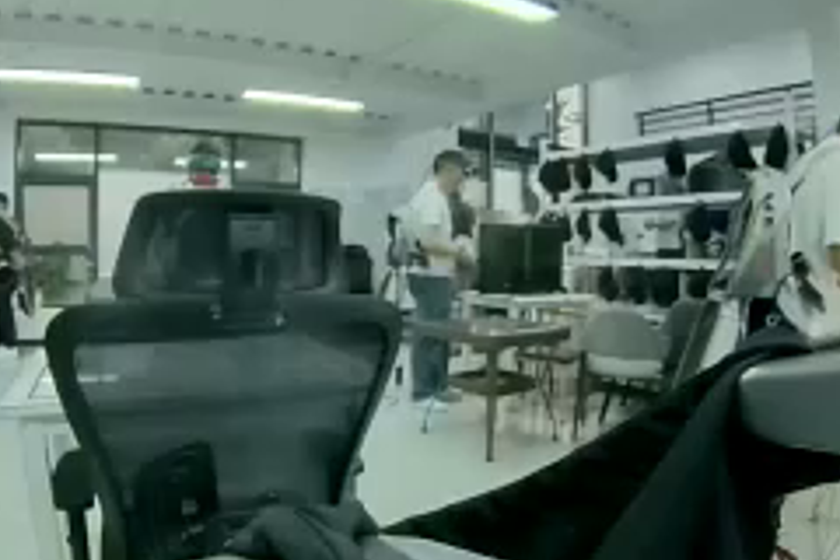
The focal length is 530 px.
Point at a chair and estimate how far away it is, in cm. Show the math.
Pixel: (218, 418)
Endpoints: (56, 393), (388, 377)
Apparent span = √((388 - 56)² + (393 - 377)²) = 332 px
Real span ≈ 50.6 cm
Distance = focal length × real span / apparent span = 530 × 50.6 / 332 = 80.8 cm
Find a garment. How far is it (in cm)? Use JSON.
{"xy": [680, 495], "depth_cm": 15.8}
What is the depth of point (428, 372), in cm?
344.4
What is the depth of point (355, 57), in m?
4.913
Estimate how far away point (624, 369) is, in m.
2.688
